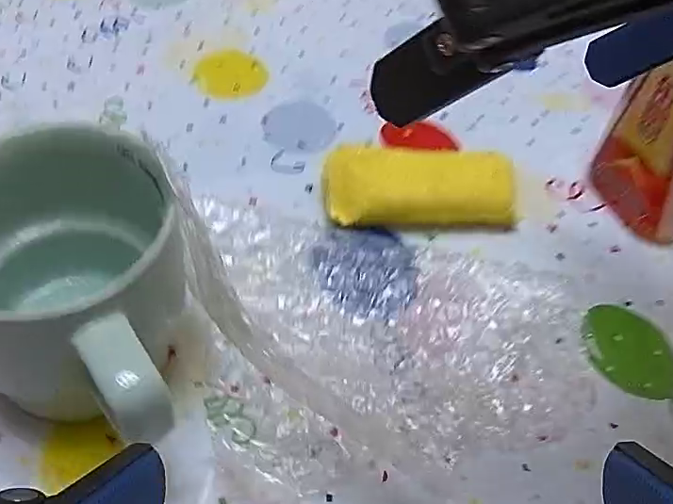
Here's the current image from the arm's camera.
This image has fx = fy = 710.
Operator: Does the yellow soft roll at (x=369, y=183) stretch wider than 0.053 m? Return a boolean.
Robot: False
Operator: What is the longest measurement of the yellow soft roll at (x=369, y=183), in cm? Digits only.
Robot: 8.7
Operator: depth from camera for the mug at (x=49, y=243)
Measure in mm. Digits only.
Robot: 234
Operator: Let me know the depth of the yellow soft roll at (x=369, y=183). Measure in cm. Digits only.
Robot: 30.1
